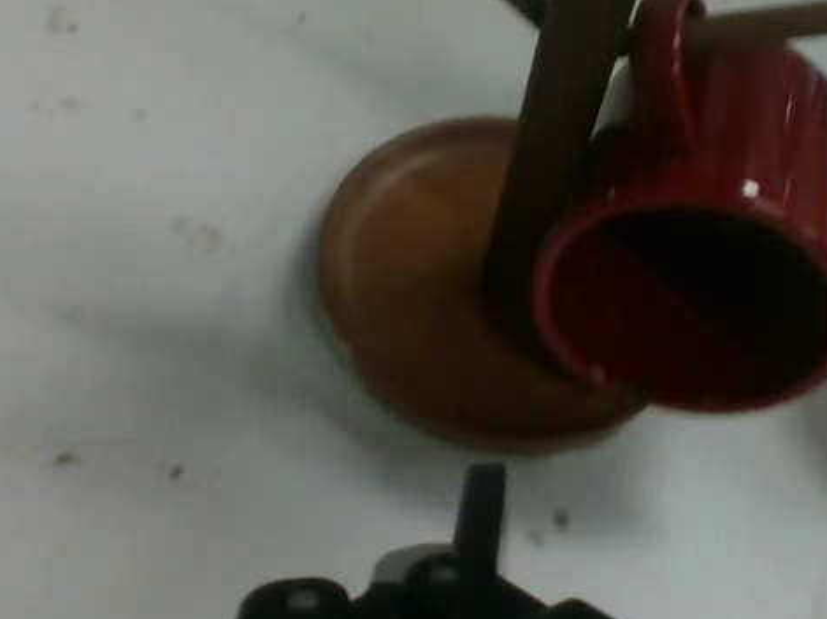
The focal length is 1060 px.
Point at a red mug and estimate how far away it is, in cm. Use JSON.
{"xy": [696, 286], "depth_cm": 39.1}
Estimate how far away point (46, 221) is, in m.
0.40
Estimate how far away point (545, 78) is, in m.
0.32
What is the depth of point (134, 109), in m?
0.44
